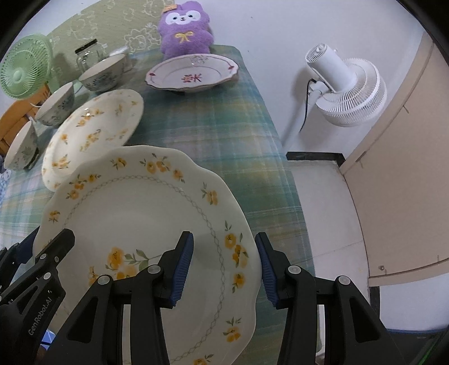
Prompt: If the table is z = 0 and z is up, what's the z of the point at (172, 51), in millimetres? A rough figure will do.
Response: Around 36 mm

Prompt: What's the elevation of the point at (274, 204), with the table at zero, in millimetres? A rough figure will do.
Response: Around 0 mm

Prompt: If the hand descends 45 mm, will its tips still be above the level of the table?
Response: No

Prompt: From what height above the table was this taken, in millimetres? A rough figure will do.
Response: Around 164 mm

